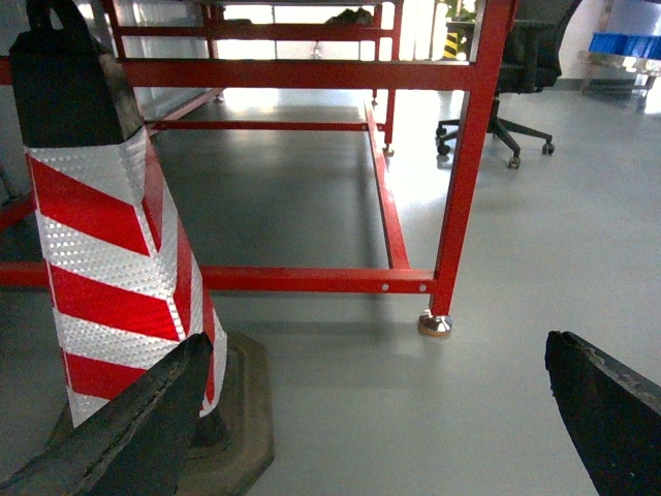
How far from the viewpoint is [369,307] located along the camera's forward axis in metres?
1.051

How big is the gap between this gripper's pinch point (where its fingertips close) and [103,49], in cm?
46.7

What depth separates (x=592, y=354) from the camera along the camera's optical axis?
0.090 m

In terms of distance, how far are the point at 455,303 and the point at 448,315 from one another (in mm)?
103

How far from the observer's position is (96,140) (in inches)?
17.87

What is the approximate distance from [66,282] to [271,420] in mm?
403

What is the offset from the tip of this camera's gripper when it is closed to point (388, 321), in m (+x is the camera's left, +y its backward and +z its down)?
(-0.115, -0.902, 0.134)

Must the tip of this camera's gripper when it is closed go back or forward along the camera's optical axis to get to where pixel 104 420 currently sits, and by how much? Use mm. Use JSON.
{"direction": "back", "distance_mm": 31}

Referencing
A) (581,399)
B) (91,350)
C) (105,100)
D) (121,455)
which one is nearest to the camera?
(121,455)

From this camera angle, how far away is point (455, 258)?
86.7cm

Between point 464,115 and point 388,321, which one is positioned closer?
point 464,115

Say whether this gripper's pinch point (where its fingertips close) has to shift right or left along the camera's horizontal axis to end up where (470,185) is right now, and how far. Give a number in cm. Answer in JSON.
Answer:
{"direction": "right", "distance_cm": 23.9}

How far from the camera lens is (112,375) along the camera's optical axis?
0.576 metres

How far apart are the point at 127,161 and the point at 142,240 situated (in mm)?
91

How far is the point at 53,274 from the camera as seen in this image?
0.510m

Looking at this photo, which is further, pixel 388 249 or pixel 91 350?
pixel 388 249

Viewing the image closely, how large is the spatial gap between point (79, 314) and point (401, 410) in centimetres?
56.1

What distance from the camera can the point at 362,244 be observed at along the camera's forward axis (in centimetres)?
133.4

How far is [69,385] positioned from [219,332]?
248 millimetres

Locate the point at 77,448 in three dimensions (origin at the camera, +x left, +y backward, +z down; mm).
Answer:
(40, -64, 30)

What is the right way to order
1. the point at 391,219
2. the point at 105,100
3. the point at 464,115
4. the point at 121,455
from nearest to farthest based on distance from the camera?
the point at 121,455, the point at 105,100, the point at 464,115, the point at 391,219

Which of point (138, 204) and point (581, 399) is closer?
point (581, 399)

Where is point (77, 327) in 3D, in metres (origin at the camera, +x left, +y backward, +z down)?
(0.339, -0.541, 0.092)

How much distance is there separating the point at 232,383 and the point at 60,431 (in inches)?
11.45

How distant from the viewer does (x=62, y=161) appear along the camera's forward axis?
0.462 metres

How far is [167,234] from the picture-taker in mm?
531

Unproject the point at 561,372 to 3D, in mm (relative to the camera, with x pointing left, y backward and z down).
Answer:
(-51, -95, 27)
